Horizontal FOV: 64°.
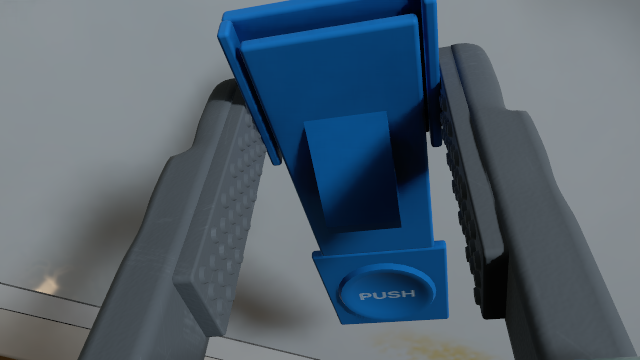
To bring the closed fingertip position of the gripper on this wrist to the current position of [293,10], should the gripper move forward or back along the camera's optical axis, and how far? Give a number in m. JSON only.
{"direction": "back", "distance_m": 0.034}

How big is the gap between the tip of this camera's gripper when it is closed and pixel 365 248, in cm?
5.4

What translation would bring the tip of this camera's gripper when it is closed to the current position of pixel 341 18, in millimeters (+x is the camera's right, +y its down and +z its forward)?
(-3, -2, -33)

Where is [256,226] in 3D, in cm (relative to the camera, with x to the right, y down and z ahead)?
(-3.1, 2.3, 25.4)

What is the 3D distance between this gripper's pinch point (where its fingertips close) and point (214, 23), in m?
0.106

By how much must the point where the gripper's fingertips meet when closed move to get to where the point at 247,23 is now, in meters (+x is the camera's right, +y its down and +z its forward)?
(-0.021, -0.001, -0.031)

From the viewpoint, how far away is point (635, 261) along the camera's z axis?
275 mm

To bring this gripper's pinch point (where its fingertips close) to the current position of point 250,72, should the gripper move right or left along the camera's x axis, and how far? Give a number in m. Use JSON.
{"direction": "left", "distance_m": 0.021}

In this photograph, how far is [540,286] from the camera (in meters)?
0.062

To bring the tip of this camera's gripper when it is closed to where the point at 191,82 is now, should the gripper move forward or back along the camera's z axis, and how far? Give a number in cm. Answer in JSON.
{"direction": "forward", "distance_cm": 9.4}

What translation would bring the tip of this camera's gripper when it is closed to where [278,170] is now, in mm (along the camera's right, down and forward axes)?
(-27, 25, 112)

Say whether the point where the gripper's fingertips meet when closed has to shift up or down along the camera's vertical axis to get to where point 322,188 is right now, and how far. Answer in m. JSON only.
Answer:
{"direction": "down", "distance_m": 0.031}

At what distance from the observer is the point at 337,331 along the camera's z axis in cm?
28.1

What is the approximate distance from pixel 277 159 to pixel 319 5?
4.0 centimetres

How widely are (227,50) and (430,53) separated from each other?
1.54 inches

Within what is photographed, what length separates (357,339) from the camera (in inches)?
11.16

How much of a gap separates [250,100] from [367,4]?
1.24 inches

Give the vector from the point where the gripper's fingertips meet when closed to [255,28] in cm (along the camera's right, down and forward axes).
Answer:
(-2.0, 0.0, -3.1)

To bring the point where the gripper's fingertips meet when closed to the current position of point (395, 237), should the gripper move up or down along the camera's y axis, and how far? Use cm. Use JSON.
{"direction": "down", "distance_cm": 4.6}

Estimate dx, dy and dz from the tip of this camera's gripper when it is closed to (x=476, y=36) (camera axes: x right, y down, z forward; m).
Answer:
(0.062, -0.034, 0.094)
